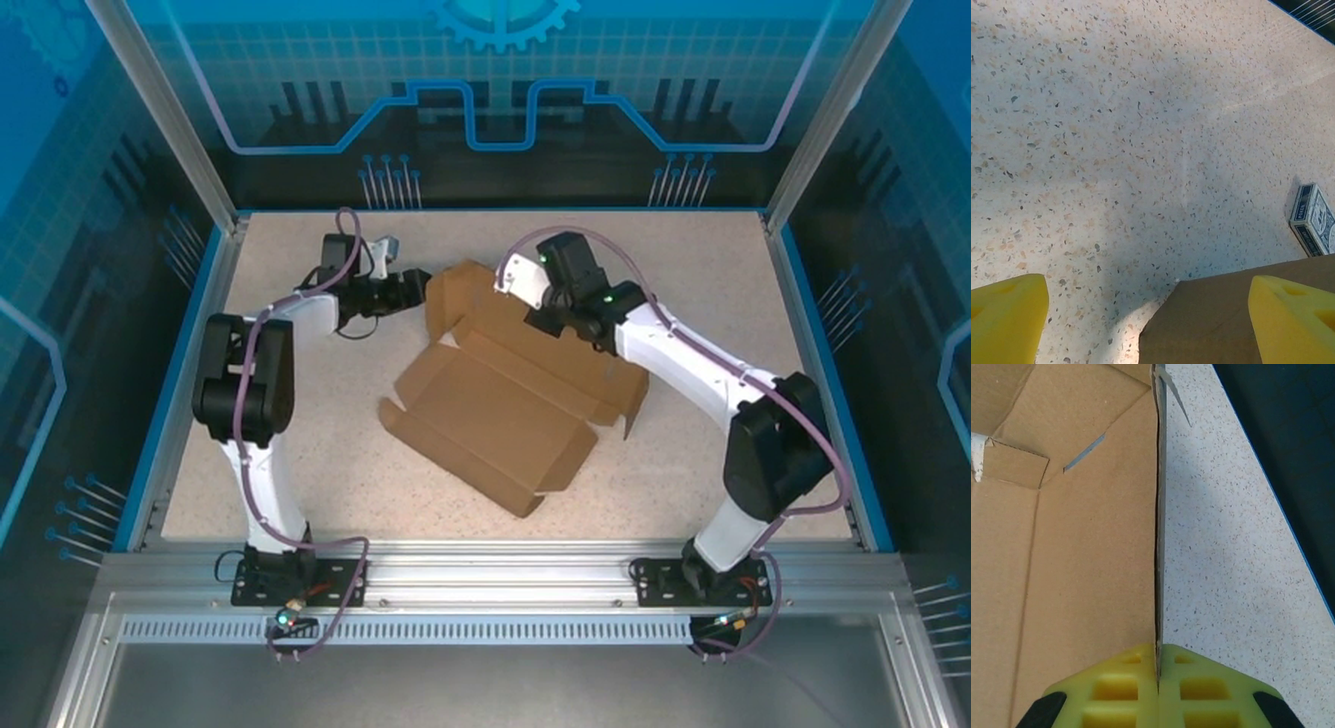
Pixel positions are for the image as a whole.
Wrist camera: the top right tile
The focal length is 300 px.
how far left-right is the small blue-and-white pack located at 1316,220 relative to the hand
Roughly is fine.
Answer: 19 centimetres right
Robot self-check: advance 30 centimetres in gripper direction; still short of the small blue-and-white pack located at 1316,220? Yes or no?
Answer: no
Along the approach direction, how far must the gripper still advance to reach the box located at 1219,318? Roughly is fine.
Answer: 3 centimetres
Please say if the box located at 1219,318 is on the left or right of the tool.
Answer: right
